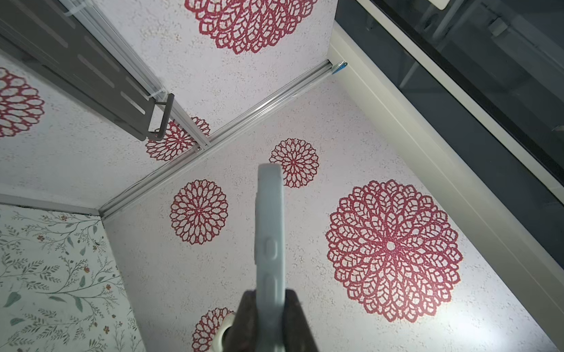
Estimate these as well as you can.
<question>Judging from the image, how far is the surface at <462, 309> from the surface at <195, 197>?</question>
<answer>about 86.1cm</answer>
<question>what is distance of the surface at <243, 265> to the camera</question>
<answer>about 73.1cm</answer>
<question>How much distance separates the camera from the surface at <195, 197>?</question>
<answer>about 79.2cm</answer>
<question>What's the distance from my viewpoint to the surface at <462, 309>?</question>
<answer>about 67.3cm</answer>
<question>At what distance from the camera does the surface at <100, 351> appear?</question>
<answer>about 50.7cm</answer>
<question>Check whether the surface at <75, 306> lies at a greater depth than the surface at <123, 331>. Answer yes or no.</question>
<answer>no</answer>
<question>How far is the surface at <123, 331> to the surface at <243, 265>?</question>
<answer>about 34.5cm</answer>
